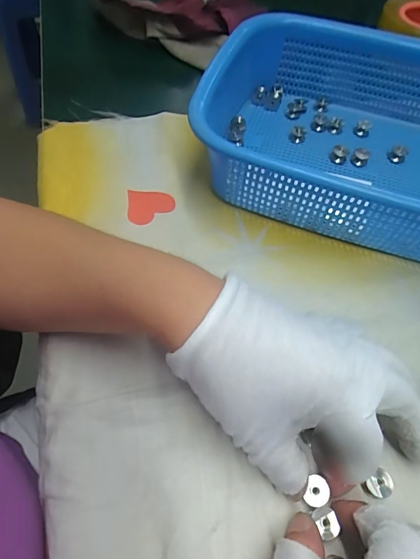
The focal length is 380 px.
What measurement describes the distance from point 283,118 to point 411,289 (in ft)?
0.668

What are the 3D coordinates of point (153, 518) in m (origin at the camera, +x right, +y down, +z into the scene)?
(-0.029, 0.124, 0.199)

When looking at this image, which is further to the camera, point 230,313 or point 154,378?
point 154,378

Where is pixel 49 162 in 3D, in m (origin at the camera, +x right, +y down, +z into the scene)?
(-0.139, -0.102, 0.328)

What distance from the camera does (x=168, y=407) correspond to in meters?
0.226

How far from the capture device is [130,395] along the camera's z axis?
0.753 ft

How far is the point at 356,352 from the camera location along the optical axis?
19.1 cm

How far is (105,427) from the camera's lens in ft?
0.715

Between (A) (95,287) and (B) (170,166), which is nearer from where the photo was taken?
(A) (95,287)

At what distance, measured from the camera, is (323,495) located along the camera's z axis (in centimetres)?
20.2

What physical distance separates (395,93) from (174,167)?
23.1 centimetres

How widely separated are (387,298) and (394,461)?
0.359 feet

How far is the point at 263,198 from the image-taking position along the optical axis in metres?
0.285

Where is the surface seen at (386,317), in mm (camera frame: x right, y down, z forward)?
(124, 27, 266)

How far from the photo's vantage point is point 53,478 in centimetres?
20.7

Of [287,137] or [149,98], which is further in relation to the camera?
[149,98]

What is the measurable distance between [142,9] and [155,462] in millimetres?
443

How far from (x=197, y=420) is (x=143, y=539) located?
6.2cm

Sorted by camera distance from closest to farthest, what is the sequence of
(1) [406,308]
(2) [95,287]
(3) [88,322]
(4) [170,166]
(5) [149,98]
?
(2) [95,287]
(3) [88,322]
(1) [406,308]
(4) [170,166]
(5) [149,98]

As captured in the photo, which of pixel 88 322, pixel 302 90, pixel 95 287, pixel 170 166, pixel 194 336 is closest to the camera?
pixel 194 336

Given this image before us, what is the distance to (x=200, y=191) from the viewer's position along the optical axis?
0.325 metres

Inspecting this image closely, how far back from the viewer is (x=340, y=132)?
357 mm

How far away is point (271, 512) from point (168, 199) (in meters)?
0.232
